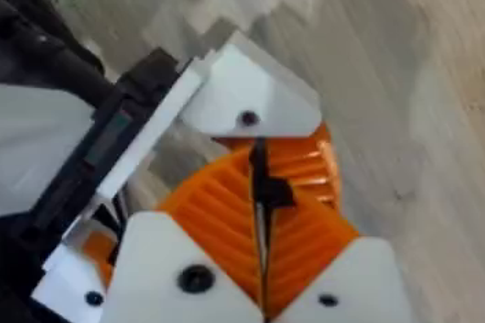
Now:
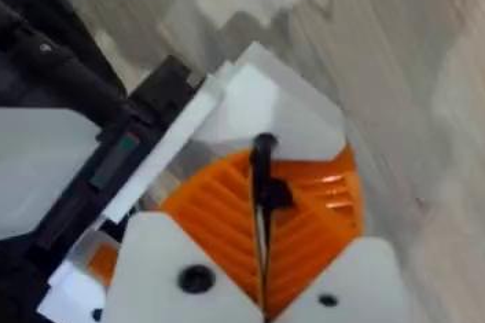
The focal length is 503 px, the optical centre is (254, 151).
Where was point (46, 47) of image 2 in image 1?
[42, 38]
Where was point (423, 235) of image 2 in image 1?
[403, 228]
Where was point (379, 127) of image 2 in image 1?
[356, 123]
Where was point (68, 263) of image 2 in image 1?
[62, 247]
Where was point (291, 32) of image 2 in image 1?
[269, 33]
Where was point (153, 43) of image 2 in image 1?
[137, 47]
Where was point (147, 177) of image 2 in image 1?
[139, 154]
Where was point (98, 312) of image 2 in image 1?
[94, 296]
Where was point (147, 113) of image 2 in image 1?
[138, 92]
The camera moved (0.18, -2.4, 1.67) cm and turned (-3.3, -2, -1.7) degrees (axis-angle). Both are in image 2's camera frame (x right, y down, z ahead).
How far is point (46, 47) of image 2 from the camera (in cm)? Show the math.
Same point in image 1: (42, 38)
Lens distortion: small
With the camera's turn undone = (42, 38) rotated by (3.3, 2, 1.7) degrees = (63, 3)
Parallax in y = 3 − 47 = -44 px
Pixels from centre = 3 − 151 = -148 px
Depth = (focal length × move down − pixels from centre × move ahead) ÷ parallax = (503 × (-2.4) − (-148) × 1.67) ÷ (-44) = (-1207.2 − (-247.16)) ÷ (-44) = -960.04 ÷ (-44) = 21.8 cm
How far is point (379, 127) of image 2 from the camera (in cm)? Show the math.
Same point in image 1: (356, 123)
Lens distortion: small
With the camera's turn undone = (356, 123) rotated by (3.3, 2, 1.7) degrees = (376, 97)
Parallax in y = 97 − 127 = -30 px
Pixels from centre = 97 − 151 = -54 px
Depth = (focal length × move down − pixels from centre × move ahead) ÷ parallax = (503 × (-2.4) − (-54) × 1.67) ÷ (-30) = (-1207.2 − (-90.18)) ÷ (-30) = -1117.02 ÷ (-30) = 37.2 cm
